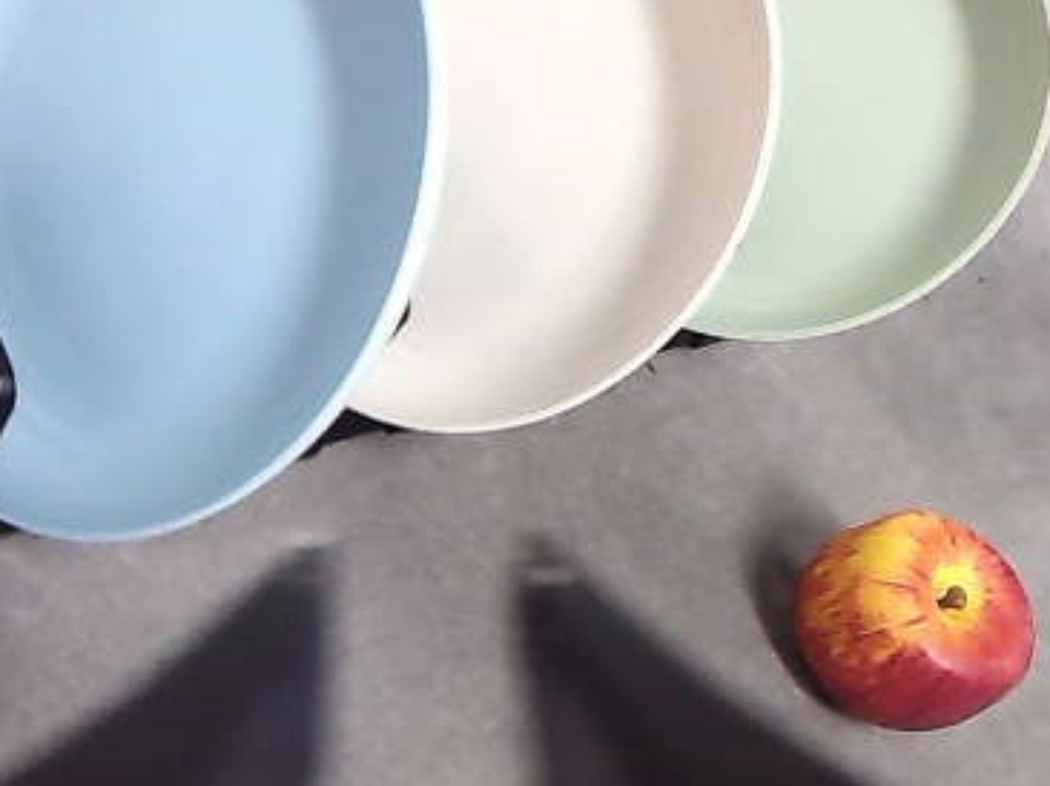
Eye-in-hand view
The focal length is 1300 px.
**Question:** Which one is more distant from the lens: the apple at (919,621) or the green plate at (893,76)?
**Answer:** It's the green plate.

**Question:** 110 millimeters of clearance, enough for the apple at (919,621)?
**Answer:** yes

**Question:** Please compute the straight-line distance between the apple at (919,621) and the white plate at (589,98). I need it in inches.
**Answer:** About 8.0 inches apart.

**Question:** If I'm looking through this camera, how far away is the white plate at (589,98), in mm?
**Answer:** Roughly 402 millimeters.

